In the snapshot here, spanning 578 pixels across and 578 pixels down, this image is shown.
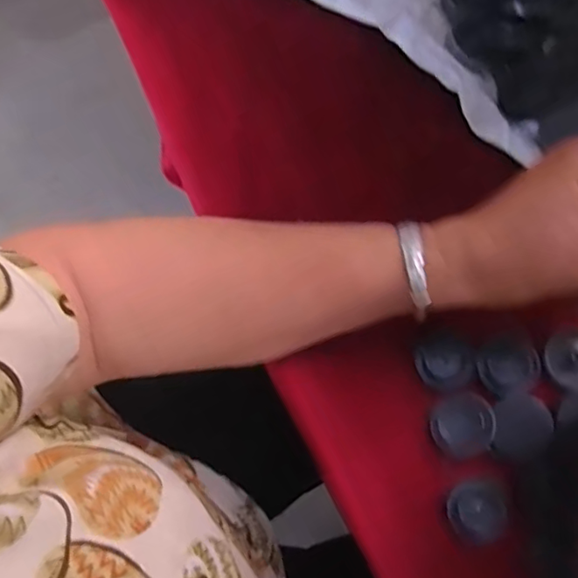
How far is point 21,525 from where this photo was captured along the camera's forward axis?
20.0 cm

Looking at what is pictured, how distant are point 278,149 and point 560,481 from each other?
10.31 inches

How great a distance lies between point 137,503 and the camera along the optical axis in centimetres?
25.7

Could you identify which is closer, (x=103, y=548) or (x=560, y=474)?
(x=103, y=548)

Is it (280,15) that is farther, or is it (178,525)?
(280,15)

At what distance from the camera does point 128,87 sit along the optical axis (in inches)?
52.48

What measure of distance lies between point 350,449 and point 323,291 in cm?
11.1

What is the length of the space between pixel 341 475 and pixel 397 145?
210mm

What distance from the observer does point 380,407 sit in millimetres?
318

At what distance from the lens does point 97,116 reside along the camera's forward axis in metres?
1.34

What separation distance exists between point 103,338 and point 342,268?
0.12 metres

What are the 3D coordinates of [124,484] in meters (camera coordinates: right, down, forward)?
(-0.078, 0.093, 0.256)

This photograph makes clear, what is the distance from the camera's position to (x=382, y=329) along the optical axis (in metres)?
0.32

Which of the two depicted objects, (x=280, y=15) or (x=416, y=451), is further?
(x=280, y=15)

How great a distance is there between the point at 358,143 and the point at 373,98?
0.095ft

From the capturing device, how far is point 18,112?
1339 millimetres

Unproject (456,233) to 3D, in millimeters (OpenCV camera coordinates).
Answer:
(78, -25, 262)

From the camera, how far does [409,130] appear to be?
36.6cm

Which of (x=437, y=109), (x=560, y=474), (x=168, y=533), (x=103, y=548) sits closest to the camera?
(x=103, y=548)

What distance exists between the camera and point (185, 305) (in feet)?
0.89

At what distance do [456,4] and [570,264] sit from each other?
0.687ft

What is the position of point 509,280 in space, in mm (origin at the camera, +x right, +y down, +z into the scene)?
(99, -3, 253)

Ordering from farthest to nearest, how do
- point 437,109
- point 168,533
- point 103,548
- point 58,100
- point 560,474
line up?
1. point 58,100
2. point 437,109
3. point 560,474
4. point 168,533
5. point 103,548
